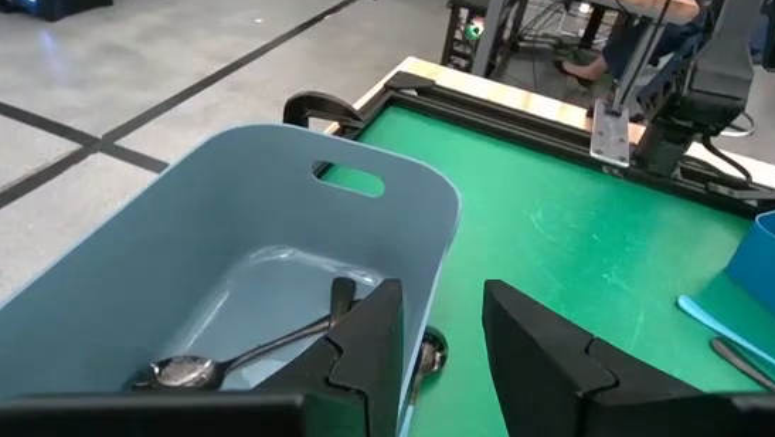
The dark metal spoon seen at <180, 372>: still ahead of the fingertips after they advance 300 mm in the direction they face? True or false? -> False
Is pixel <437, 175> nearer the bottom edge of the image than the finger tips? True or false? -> False.
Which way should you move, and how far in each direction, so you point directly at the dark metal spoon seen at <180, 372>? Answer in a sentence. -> To face the dark metal spoon seen at <180, 372> head-on, the hand should translate 150 mm left and 133 mm down.
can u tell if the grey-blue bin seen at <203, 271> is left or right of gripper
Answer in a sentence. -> With respect to the fingers, the grey-blue bin seen at <203, 271> is located on the left.
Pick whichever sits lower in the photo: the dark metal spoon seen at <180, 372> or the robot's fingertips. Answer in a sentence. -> In the photo, the dark metal spoon seen at <180, 372> appears lower than the robot's fingertips.
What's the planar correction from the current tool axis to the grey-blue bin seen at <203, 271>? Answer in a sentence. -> The sideways and vertical offset from the gripper's axis to the grey-blue bin seen at <203, 271> is 159 mm left and 97 mm down.
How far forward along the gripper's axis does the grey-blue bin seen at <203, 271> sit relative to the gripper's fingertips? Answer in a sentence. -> The remaining forward travel before the fingers are even with the grey-blue bin seen at <203, 271> is 210 mm.
